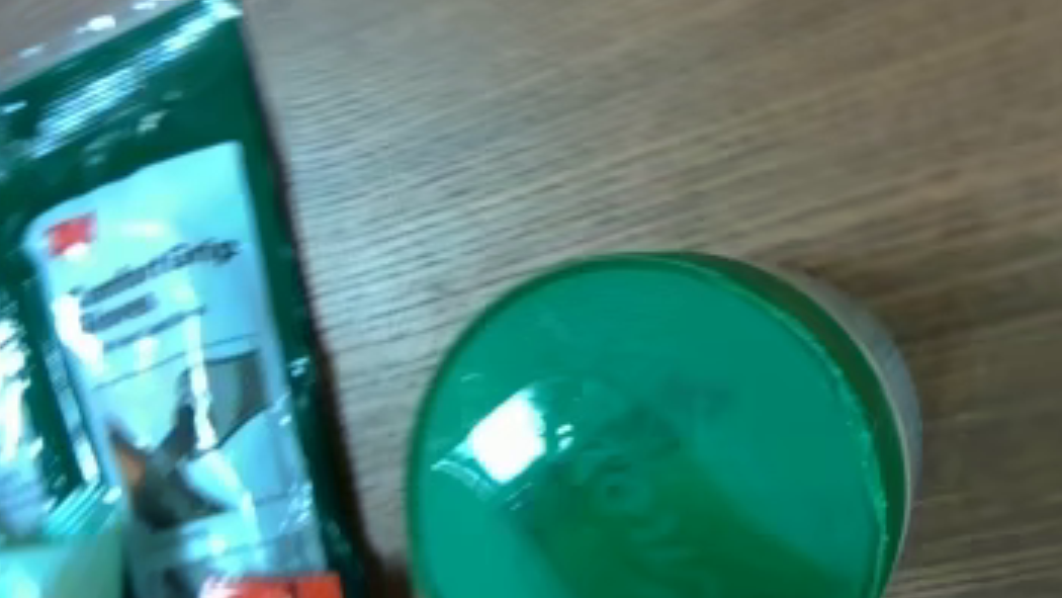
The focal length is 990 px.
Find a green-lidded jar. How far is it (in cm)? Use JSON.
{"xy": [669, 438], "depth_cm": 12.2}
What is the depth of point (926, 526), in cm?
19.6
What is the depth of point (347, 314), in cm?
23.4
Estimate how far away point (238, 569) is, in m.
0.23
